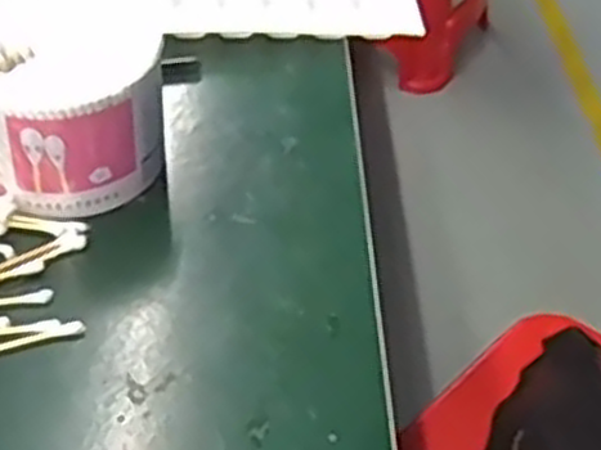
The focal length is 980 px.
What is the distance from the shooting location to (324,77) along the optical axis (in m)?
0.606

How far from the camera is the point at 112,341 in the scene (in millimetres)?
442

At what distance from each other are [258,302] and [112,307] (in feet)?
0.224

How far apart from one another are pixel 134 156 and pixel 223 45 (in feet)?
0.509

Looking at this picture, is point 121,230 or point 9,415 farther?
point 121,230

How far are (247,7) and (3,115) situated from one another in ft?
0.777

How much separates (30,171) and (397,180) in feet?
4.264

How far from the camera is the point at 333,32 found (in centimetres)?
63.8

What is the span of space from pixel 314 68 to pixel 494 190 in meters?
1.267

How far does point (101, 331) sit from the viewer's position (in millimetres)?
447

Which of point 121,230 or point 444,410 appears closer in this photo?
point 121,230

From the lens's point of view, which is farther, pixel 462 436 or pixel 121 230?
pixel 462 436

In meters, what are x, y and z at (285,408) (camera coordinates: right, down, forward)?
(-0.007, 0.078, 0.421)

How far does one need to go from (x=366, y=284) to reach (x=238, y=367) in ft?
0.257

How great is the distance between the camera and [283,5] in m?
0.651

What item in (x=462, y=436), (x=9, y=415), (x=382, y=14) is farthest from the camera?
(x=462, y=436)

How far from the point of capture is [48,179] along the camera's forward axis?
1.598 ft

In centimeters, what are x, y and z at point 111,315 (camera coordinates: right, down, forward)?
(-8.8, 4.2, 45.4)

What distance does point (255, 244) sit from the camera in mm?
490

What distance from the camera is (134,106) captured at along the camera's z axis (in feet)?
1.572

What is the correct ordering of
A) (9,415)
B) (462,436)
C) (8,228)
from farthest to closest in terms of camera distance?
(462,436), (8,228), (9,415)

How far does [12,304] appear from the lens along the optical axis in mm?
452

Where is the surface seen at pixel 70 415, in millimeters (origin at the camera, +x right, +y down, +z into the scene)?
(-97, 80, 412)
